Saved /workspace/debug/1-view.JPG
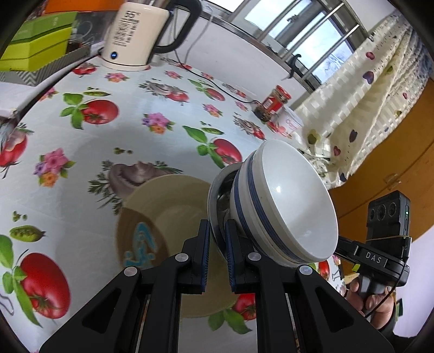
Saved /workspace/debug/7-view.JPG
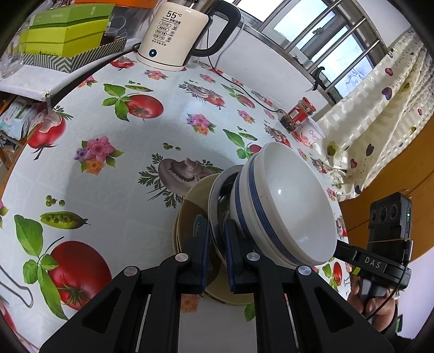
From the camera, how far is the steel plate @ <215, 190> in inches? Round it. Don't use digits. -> five inches
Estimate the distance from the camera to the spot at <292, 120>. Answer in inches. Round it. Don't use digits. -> twenty inches
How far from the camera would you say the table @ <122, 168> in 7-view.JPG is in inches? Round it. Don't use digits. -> seven inches
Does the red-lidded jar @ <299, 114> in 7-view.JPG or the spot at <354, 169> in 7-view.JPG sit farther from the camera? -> the spot at <354, 169> in 7-view.JPG
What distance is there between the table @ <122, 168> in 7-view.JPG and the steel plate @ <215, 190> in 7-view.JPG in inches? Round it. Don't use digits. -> four inches
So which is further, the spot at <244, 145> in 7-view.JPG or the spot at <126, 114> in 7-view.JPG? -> the spot at <244, 145> in 7-view.JPG
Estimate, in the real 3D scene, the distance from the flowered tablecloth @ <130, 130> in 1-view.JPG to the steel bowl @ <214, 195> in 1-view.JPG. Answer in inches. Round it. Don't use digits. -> seven inches
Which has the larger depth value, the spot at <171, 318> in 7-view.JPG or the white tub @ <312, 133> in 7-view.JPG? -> the white tub @ <312, 133> in 7-view.JPG
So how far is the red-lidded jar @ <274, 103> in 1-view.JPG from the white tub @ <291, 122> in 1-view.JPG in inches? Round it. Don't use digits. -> four inches
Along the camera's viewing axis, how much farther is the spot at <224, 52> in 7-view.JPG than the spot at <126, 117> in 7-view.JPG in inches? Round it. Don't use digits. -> twelve inches
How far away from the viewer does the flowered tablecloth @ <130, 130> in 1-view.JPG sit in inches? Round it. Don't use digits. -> nine inches
